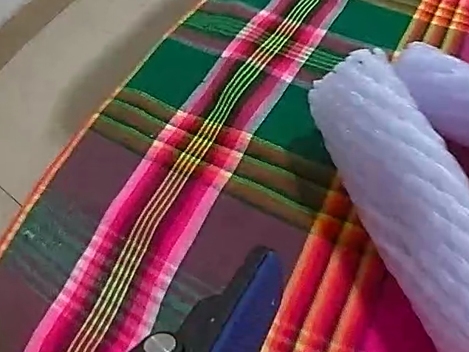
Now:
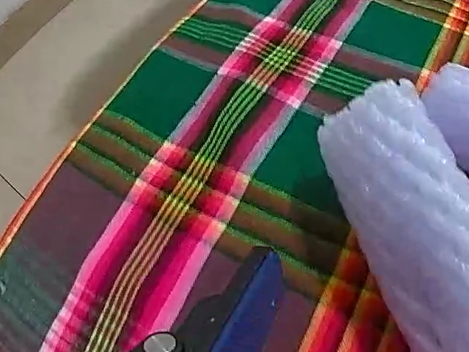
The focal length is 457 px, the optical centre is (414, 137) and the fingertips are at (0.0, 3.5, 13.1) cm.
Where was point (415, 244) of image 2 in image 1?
[388, 173]
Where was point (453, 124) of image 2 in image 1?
[418, 85]
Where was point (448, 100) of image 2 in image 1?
[414, 68]
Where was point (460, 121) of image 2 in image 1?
[424, 83]
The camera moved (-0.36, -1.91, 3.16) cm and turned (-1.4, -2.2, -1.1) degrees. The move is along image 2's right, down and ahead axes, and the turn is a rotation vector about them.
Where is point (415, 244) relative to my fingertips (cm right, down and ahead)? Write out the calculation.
In image 1: (388, 173)
Lens distortion: small
Without the rotation = (388, 173) rotated by (1.4, 2.2, 1.1) degrees = (405, 161)
Shift in y = 161 - 244 = -83 px
Pixels from centre = 161 - 137 = 24 px
Depth = (focal length * move down - pixels from centre * move ahead) / shift = (457 * (-1.91) - 24 * 3.16) / (-83) = (-872.87 - 75.84) / (-83) = -948.71 / (-83) = 11.4 cm
Right of the camera = (x - centre x) * depth / focal length = (415 - 414) * 11.4 / 457 = 0.0 cm
Down from the camera = (y - centre y) * depth / focal length = (244 - 137) * 11.4 / 457 = 2.7 cm
Offset = (right, down, depth) - fingertips = (0.0, 2.7, 11.4) - (0.0, 3.5, 13.1) = (0.0, -0.8, -1.7) cm
Between the fingers? maybe
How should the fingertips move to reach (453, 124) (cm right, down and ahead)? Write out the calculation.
In image 1: (418, 85)
Lens distortion: small
Without the rotation = (418, 85) rotated by (1.4, 2.2, 1.1) degrees = (437, 74)
Shift in y = 74 - 124 = -50 px
Pixels from centre = 74 - 137 = -63 px
Depth = (focal length * move down - pixels from centre * move ahead) / shift = (457 * (-1.91) - (-63) * 3.16) / (-50) = (-872.87 - (-199.08)) / (-50) = -673.79 / (-50) = 13.5 cm
Right of the camera = (x - centre x) * depth / focal length = (453 - 414) * 13.5 / 457 = 1.2 cm
Down from the camera = (y - centre y) * depth / focal length = (124 - 137) * 13.5 / 457 = -0.4 cm
Offset = (right, down, depth) - fingertips = (1.2, -0.4, 13.5) - (0.0, 3.5, 13.1) = (1.2, -3.9, 0.4) cm
Between the fingers? no
